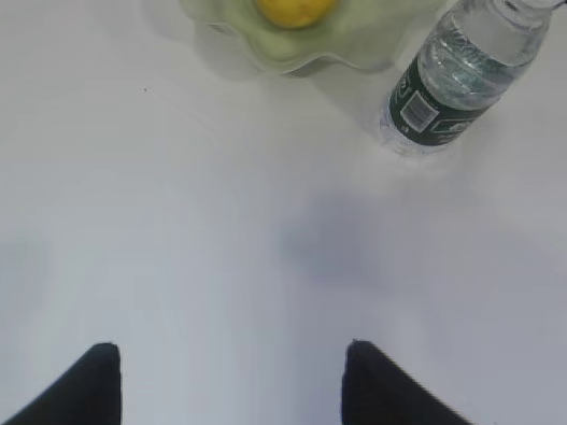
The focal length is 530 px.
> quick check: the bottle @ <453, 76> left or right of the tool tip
right
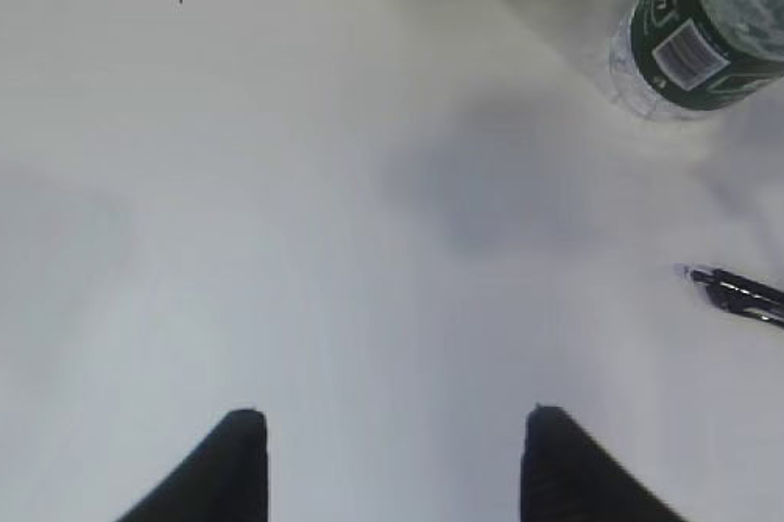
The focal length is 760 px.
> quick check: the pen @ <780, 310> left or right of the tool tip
right
